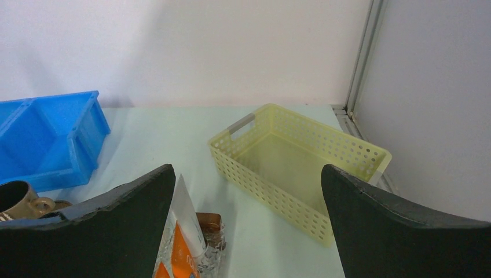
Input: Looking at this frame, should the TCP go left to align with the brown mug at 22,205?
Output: Yes
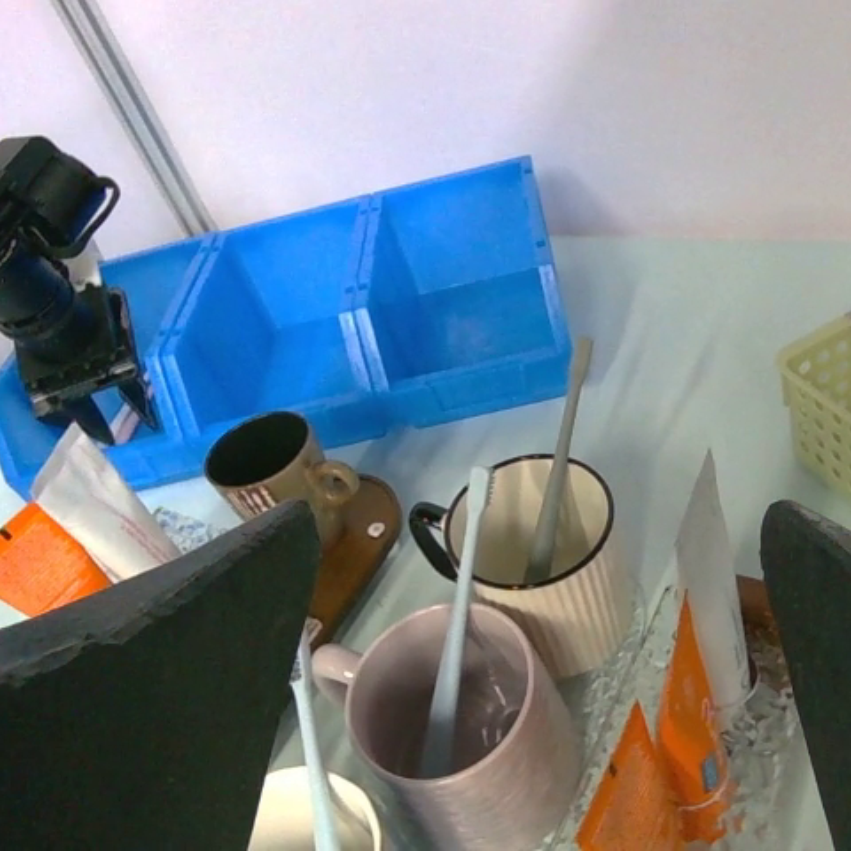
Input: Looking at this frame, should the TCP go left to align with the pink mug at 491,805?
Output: Yes
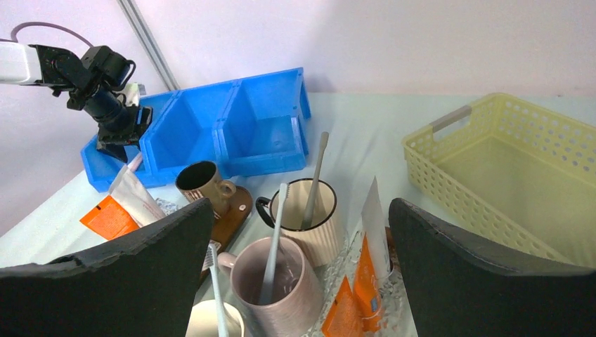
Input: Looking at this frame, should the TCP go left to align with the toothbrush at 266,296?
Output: Yes
